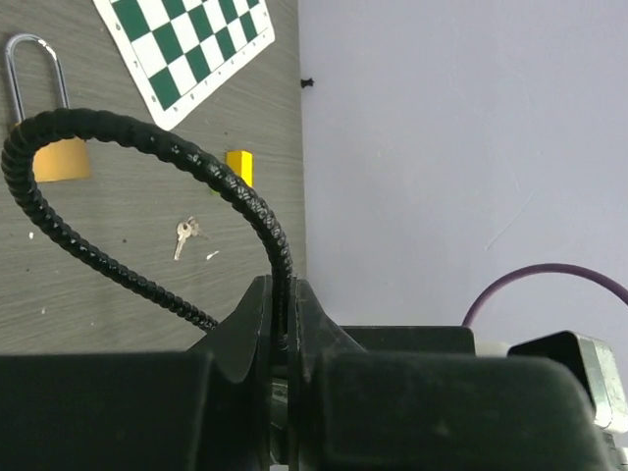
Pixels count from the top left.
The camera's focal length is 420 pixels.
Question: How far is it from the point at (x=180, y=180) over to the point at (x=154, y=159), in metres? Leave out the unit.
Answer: 0.043

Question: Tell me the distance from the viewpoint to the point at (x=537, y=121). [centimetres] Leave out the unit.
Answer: 68.4

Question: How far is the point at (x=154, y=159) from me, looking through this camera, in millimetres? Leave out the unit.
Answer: 442

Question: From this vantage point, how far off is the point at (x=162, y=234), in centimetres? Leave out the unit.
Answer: 45.1

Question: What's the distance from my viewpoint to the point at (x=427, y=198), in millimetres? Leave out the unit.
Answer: 754

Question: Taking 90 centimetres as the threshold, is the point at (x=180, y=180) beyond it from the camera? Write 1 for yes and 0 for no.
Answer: 0

